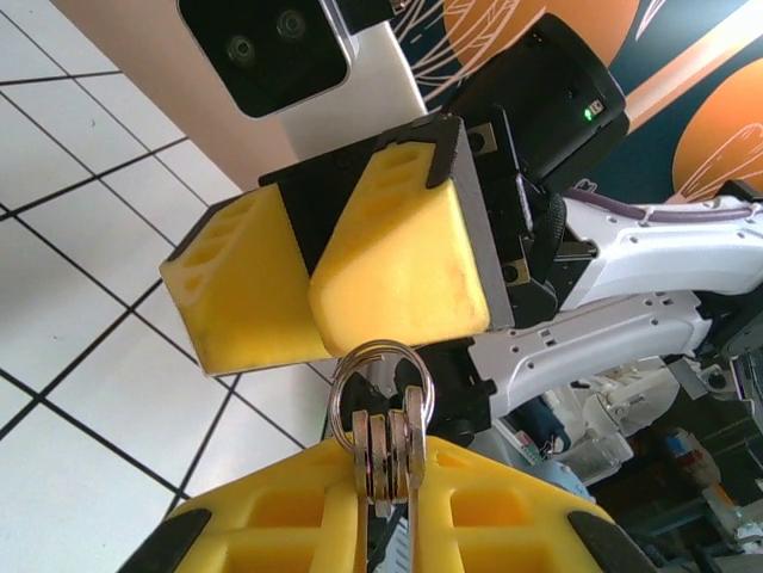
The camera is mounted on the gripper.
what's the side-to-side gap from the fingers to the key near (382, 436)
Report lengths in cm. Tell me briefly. From here, 0.1 cm to the left.
